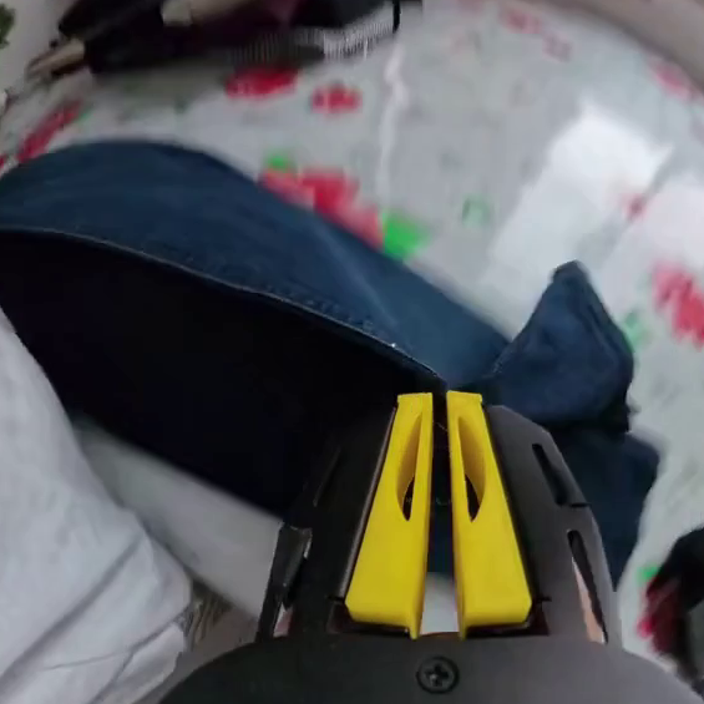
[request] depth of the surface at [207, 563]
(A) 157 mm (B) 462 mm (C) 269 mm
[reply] (C) 269 mm
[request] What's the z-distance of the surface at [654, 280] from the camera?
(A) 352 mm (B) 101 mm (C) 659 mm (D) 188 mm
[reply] (A) 352 mm
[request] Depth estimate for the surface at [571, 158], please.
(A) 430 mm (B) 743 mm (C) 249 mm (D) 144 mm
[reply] (A) 430 mm
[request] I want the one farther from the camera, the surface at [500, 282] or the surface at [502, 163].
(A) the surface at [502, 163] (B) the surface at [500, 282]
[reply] (A) the surface at [502, 163]
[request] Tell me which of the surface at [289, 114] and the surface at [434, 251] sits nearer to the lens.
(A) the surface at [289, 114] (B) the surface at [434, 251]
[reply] (B) the surface at [434, 251]
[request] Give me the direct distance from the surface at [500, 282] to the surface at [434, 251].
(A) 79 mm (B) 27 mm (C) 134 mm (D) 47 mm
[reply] (A) 79 mm
